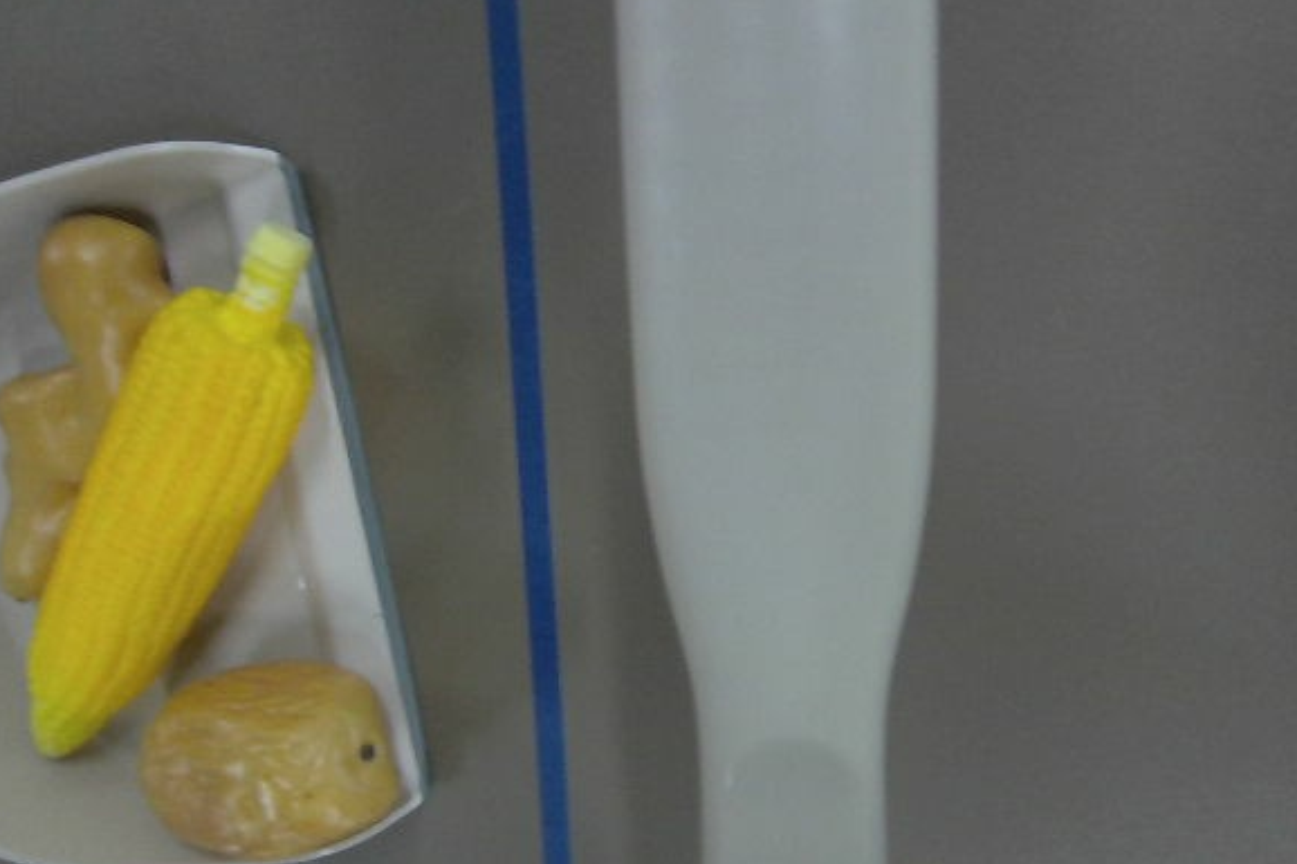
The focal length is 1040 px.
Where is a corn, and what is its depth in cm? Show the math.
Pixel: (196, 438)
Edges: (93, 459), (247, 527)
Span in the image = sqrt((247 - 93)**2 + (527 - 459)**2) = 168 px
Actual span ~ 4.9 cm
Depth = focal length * actual span / span in the image = 1040 * 4.9 / 168 = 30.3 cm
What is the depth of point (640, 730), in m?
0.35
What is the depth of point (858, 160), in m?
0.11
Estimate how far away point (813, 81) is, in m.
0.11
